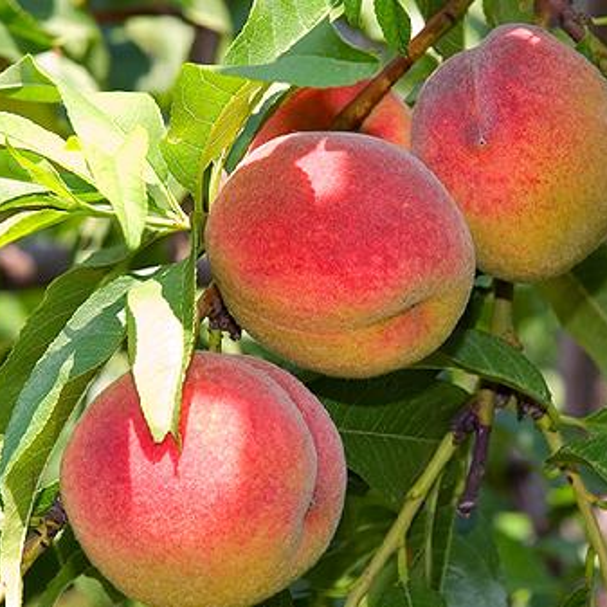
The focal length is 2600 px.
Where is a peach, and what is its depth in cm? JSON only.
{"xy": [341, 253], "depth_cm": 66.2}
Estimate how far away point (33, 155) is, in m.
0.69
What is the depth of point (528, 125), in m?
0.72
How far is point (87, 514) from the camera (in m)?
0.65
